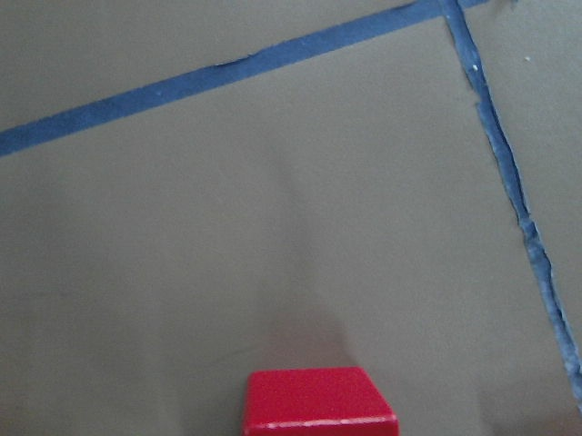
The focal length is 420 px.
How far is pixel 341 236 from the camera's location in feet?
0.606

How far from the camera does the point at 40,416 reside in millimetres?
174

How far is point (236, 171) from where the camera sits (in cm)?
18.3

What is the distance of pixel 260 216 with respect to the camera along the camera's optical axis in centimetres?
18.3

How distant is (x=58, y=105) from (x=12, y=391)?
0.121 meters

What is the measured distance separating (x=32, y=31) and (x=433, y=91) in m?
0.175

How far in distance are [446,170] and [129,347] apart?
15.7 cm

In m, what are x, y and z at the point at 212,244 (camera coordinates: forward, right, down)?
(0.181, -0.034, 0.010)

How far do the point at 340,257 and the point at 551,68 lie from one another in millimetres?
131

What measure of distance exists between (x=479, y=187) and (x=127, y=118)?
15.7 cm

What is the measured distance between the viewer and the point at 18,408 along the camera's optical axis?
174mm

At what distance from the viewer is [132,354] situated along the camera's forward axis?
0.582ft

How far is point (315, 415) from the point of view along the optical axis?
0.445ft

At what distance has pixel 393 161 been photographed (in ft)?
0.614

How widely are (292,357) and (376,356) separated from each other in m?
0.037

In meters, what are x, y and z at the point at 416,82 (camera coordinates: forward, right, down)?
(0.189, 0.056, -0.062)

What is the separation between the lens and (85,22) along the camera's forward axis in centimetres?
18.0

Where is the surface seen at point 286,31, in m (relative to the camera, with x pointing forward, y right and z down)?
(0.186, -0.002, -0.083)
